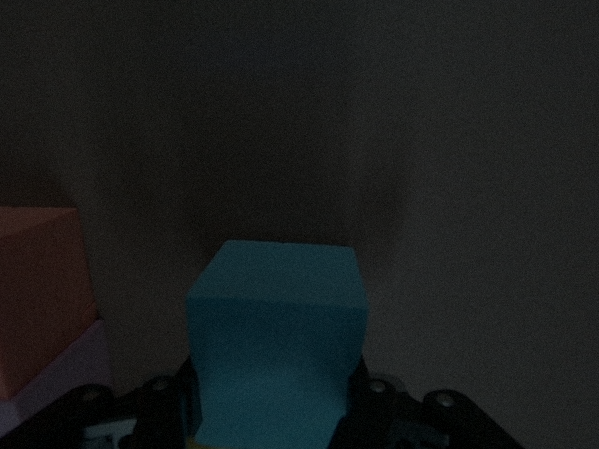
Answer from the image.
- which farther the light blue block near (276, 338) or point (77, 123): point (77, 123)
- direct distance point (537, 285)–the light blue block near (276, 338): 137 millimeters
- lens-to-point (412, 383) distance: 195 millimeters
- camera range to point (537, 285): 176 millimeters
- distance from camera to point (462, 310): 181 millimeters
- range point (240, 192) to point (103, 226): 73 millimeters
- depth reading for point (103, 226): 180 millimeters
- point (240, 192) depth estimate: 170 millimeters
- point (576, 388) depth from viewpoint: 191 millimeters
